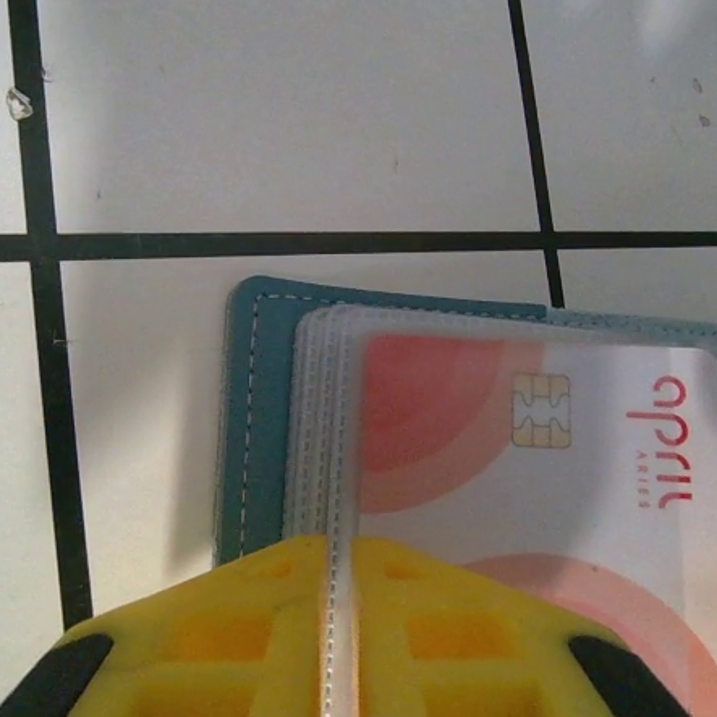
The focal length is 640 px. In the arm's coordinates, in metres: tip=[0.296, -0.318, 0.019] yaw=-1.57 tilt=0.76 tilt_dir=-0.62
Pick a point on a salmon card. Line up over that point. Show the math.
Salmon card: pixel (554, 468)
Going straight down, the gripper lands at: (301, 554)
Offset right in the picture ≈ 0.033 m
Offset up in the picture ≈ 0.014 m
Picture right, in the arm's axes = (cos(yaw), sin(yaw)) = (cos(-1.57), sin(-1.57)) = (0.001, -1.000)
Picture up, in the arm's axes = (-sin(yaw), cos(yaw)) = (1.000, 0.001)
Move = offset right · picture right + offset up · picture up = 0.033 · (0.001, -1.000) + 0.014 · (1.000, 0.001) = (0.014, -0.033) m
Target = tip + move = (0.296, -0.318) + (0.014, -0.033) = (0.310, -0.351) m
Distance to move = √(0.014² + (-0.033)²) = 0.036 m
Lined up already (within 0.02 m)? 0.036 ≥ 0.02, so no
